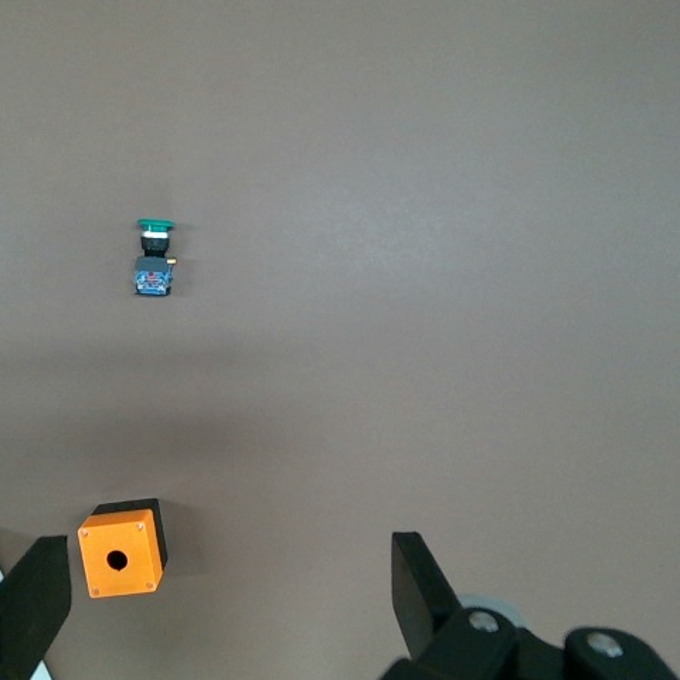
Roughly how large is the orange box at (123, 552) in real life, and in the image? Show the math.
Physical span ≈ 9.7 cm
Endpoints: (116, 503), (130, 594)
Span in pixels = √((130 − 116)² + (594 − 503)²) = 92 px
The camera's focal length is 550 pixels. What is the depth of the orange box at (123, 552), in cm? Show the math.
Distance from the camera = focal length × physical span ÷ span in pixels = 550 × 9.7 ÷ 92 = 58.0 cm
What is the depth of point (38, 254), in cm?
59.3
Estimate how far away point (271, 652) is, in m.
0.642
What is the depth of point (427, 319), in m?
0.589
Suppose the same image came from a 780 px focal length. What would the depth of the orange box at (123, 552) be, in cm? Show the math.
Distance from the camera = focal length × physical span ÷ span in pixels = 780 × 9.7 ÷ 92 = 82.2 cm
